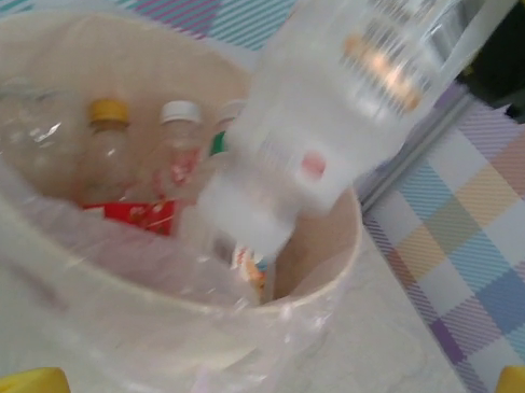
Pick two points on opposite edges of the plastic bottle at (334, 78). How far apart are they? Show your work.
Real size ≈ 6.0 cm
Edge pixels: (278, 33), (405, 135)
Size in pixels = sqrt((405 - 278)^2 + (135 - 33)^2) = 163 px
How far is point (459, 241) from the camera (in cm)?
81.3
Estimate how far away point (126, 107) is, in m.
0.367
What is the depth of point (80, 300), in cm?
18.0
